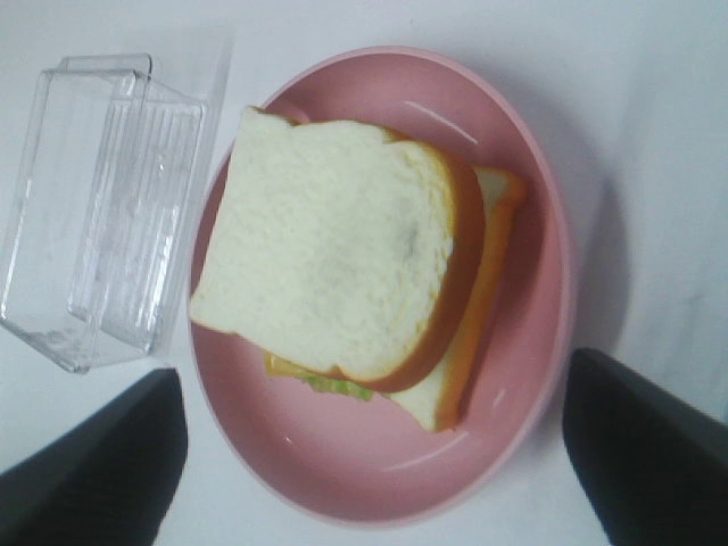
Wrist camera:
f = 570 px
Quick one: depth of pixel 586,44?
22.5 cm
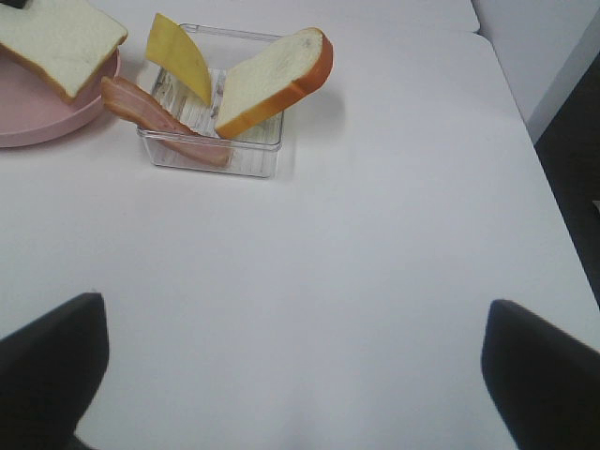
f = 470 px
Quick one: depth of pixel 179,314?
36.3 cm
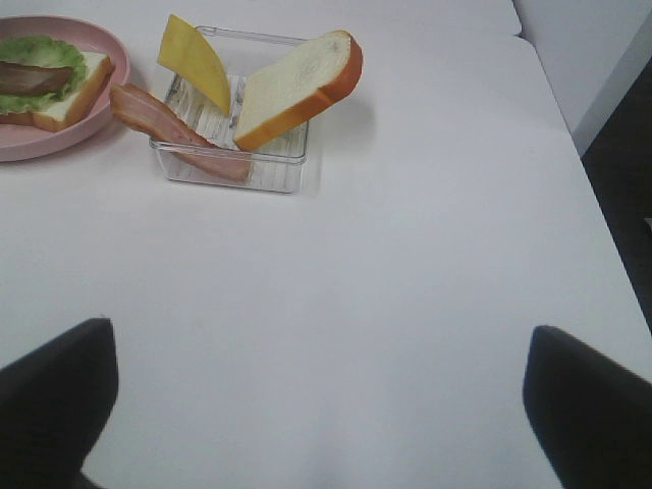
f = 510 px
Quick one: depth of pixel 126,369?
34.7 cm
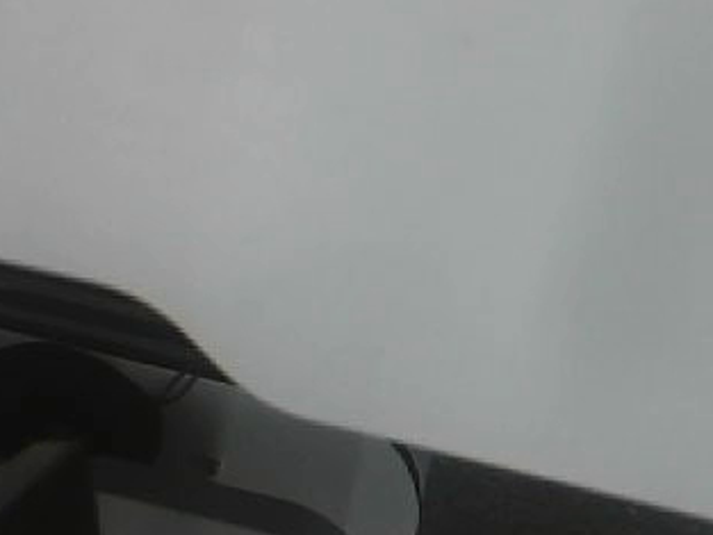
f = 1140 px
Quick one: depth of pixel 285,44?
30.2 cm
